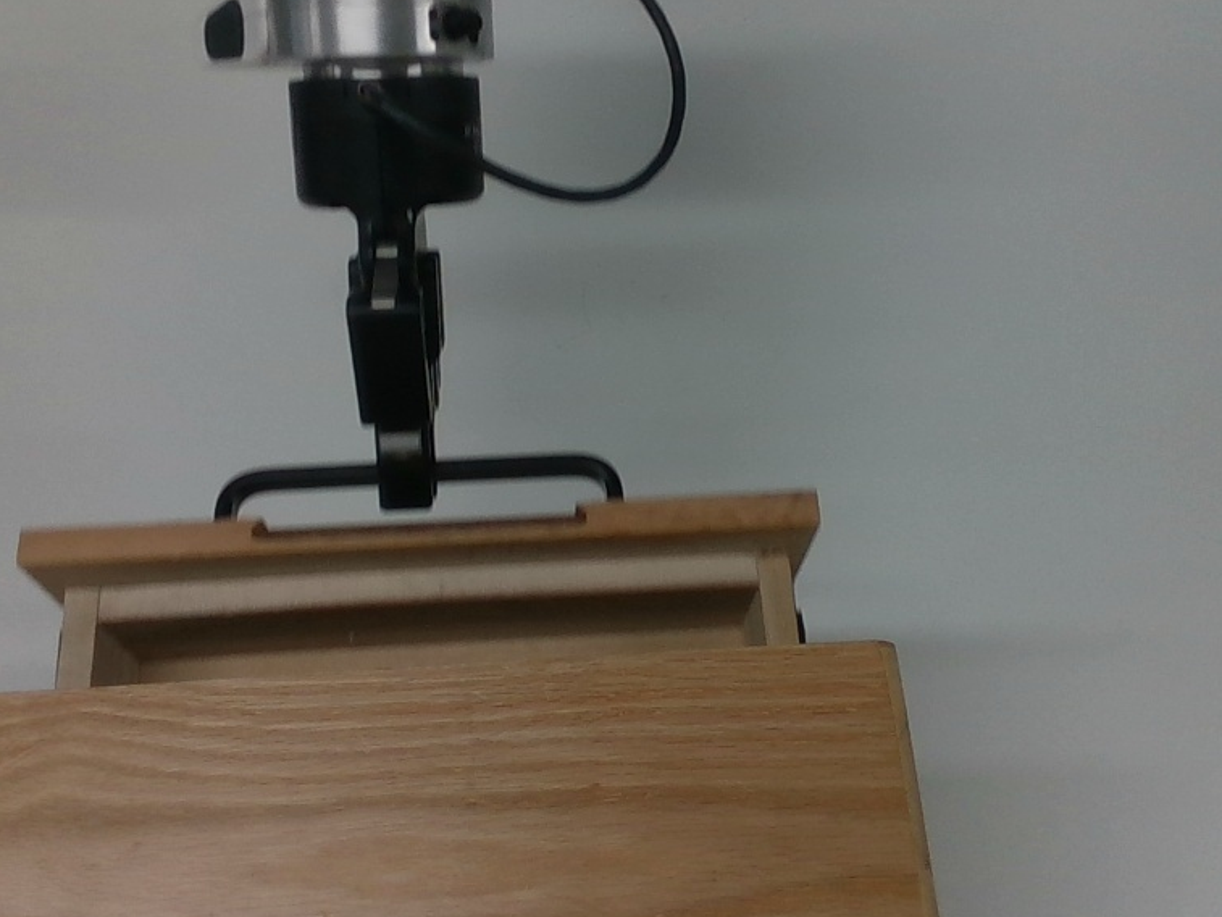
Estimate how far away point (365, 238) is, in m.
0.544
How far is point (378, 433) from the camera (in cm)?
58.1
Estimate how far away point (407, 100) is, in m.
0.542
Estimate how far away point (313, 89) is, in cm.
54.7
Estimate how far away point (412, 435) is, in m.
0.574
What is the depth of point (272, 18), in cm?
55.2
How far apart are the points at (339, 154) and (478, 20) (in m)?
0.075
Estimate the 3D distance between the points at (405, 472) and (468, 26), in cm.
17.6
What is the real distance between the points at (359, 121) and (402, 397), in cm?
10.6
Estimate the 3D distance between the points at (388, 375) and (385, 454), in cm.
5.0
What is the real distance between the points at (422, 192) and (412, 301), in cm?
4.8
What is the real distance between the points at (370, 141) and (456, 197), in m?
0.041
